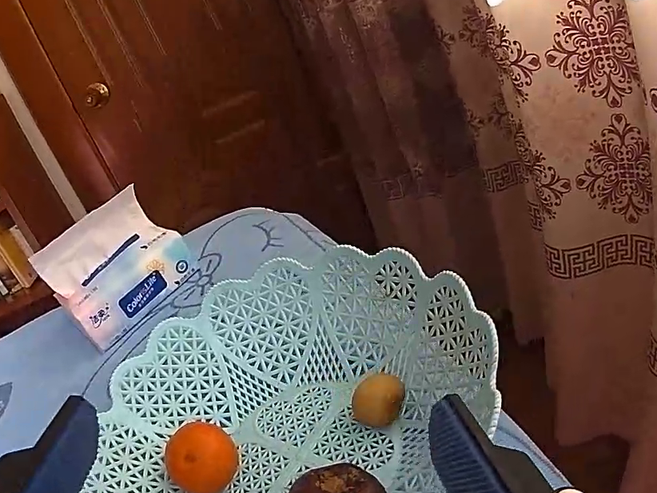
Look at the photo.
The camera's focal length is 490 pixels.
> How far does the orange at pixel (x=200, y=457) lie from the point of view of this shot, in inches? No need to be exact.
around 9 in
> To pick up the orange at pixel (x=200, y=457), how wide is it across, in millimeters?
around 39 mm
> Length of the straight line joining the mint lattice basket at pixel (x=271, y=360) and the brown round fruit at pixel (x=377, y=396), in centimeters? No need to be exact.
around 9 cm
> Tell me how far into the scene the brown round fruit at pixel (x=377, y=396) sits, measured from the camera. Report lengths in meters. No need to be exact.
around 0.23 m
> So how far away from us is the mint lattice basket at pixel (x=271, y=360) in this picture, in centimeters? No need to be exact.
around 31 cm
